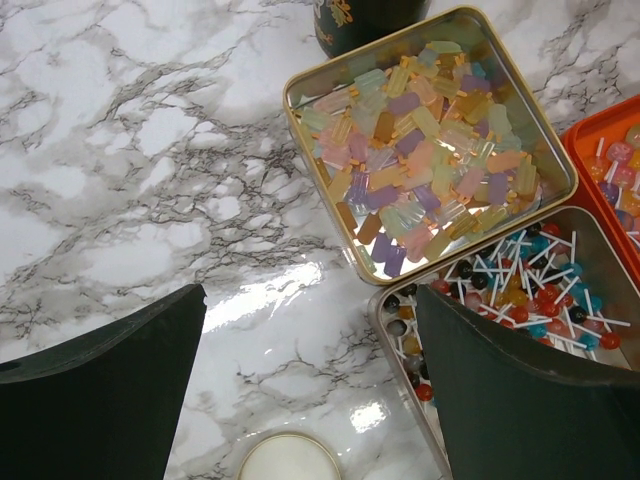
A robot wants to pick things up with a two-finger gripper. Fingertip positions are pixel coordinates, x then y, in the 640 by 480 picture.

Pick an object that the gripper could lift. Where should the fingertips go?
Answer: [[506, 310], [543, 250]]

